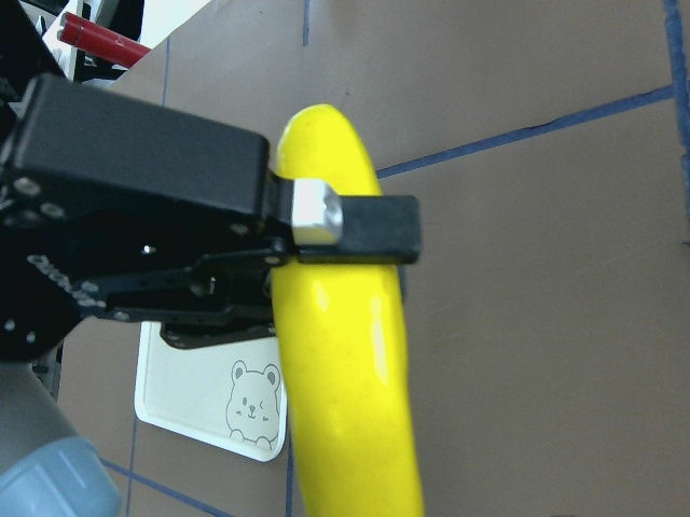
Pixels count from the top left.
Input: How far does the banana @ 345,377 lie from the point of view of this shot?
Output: around 136mm
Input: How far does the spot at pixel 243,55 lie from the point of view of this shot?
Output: around 758mm
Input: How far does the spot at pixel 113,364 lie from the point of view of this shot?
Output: around 921mm
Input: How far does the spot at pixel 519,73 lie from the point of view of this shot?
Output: around 433mm
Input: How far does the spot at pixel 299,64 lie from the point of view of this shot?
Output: around 657mm
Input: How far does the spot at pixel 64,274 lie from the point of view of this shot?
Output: around 153mm
